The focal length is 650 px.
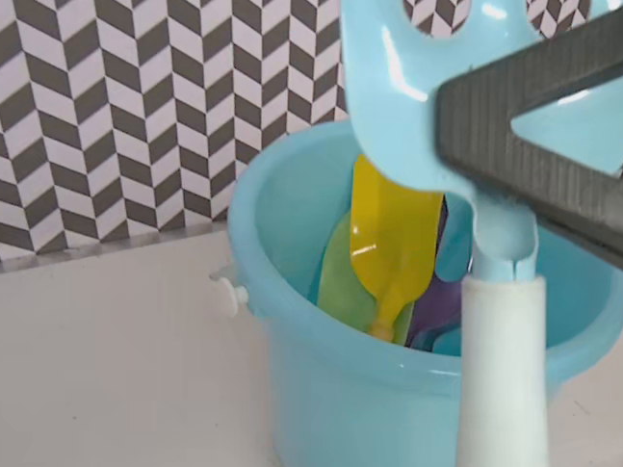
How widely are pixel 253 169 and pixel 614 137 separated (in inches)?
9.95

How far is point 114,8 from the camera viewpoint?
1.791ft

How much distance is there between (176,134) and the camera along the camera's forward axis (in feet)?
2.027

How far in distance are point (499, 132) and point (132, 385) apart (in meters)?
0.397

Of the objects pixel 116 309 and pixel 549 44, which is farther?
pixel 116 309

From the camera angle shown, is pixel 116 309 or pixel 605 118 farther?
pixel 116 309

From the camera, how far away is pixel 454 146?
5.40 inches

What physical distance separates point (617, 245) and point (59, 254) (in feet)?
1.831

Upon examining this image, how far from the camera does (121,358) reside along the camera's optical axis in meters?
0.493

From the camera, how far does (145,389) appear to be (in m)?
0.473

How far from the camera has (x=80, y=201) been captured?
0.607 meters

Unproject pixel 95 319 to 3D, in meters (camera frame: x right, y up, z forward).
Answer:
(-0.159, -0.066, 0.523)

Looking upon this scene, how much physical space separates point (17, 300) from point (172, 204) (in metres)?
0.168

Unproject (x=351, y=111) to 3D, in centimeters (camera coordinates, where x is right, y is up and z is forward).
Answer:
(1.0, 2.4, 14.6)

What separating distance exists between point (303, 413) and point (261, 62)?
1.168 ft

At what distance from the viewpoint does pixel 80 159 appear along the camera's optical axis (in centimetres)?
59.1

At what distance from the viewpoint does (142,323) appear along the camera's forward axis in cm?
52.2

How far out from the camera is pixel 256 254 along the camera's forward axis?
1.042 feet

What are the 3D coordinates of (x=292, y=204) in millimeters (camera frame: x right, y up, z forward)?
(-8, 14, 413)
